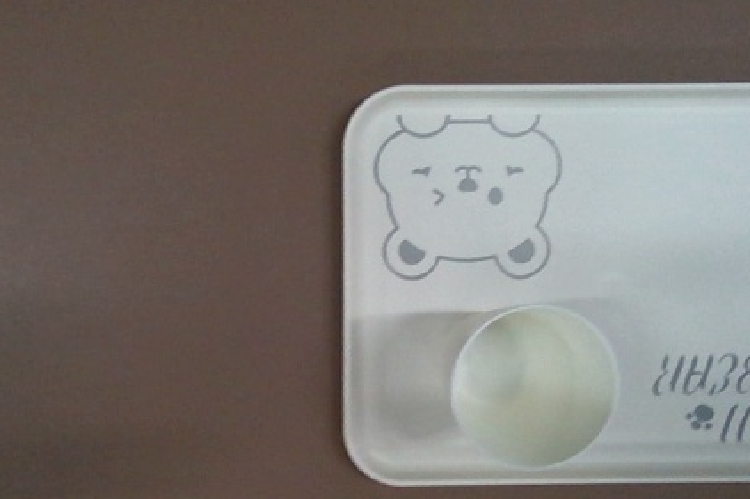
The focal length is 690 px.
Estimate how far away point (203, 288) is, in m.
0.393
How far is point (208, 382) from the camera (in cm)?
39.9
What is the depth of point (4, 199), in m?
0.388
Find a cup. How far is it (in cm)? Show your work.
Position in the image: (535, 386)
Edge pixels: (475, 445), (592, 328)
Size in the image = √((592 − 475)² + (445 − 328)²) = 165 px
True size ≈ 9.4 cm
Distance = focal length × true size / size in the image = 690 × 9.4 / 165 = 39.3 cm
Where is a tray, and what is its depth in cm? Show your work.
Position in the image: (720, 208)
Edge pixels: (600, 88), (603, 482)
Size in the image = √((603 − 600)² + (482 − 88)²) = 394 px
True size ≈ 22.2 cm
Distance = focal length × true size / size in the image = 690 × 22.2 / 394 = 38.9 cm
